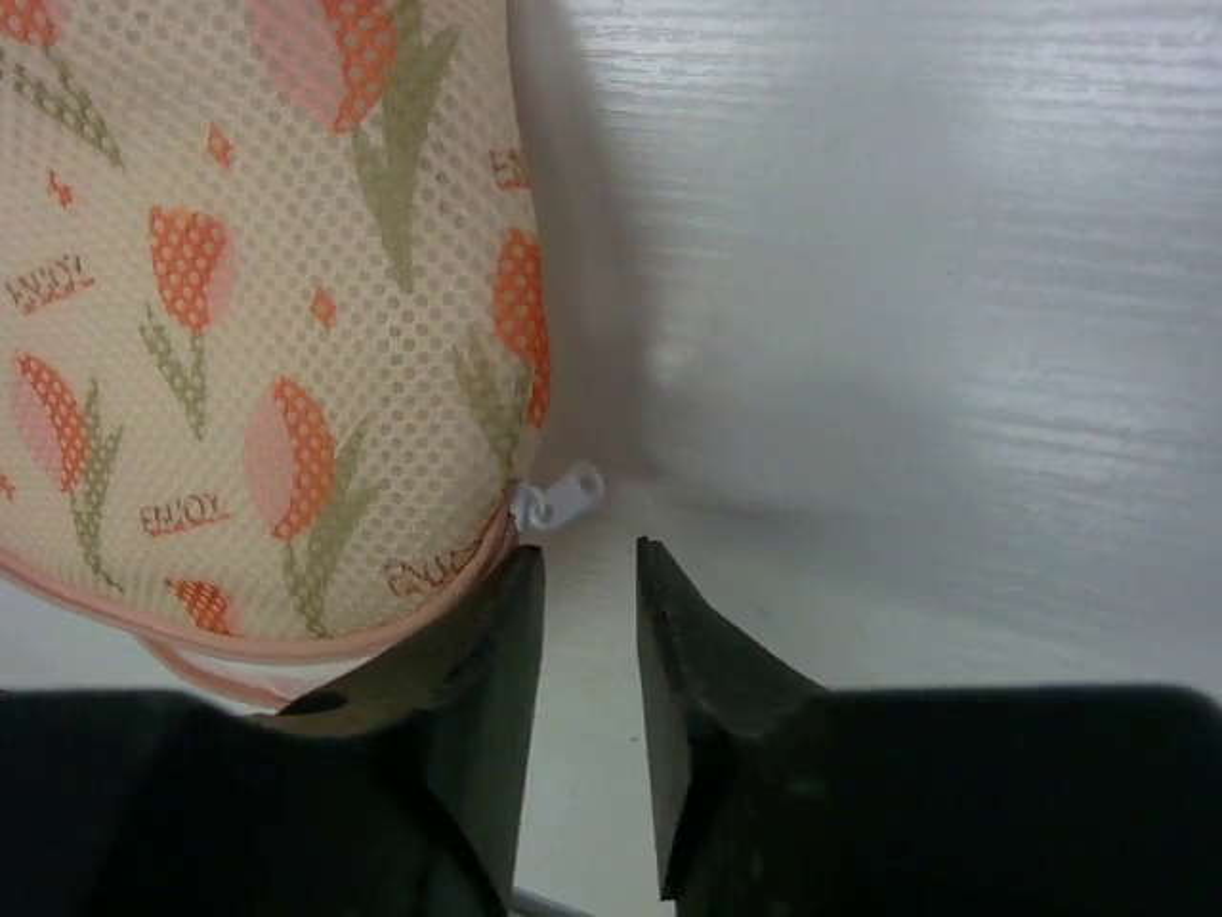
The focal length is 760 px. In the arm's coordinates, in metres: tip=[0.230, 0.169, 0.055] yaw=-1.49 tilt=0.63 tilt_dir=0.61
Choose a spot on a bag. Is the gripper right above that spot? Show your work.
Bag: at (277, 373)
Where the gripper would land: (634, 509)
Error right in the picture ≈ -0.049 m
Error up in the picture ≈ 0.039 m
Picture right, in the arm's axes = (cos(yaw), sin(yaw)) = (cos(-1.49), sin(-1.49)) = (0.081, -0.997)
Picture up, in the arm's axes = (-sin(yaw), cos(yaw)) = (0.997, 0.081)
Move = error right * picture right + error up * picture up = -0.049 * (0.081, -0.997) + 0.039 * (0.997, 0.081) = (0.035, 0.052) m
Goal = tip + move = (0.230, 0.169) + (0.035, 0.052) = (0.265, 0.221) m
Distance to move = sqrt(0.035^2 + 0.052^2) = 0.063 m
Lined up (within 0.02 m)? 0.063 >= 0.02, so no
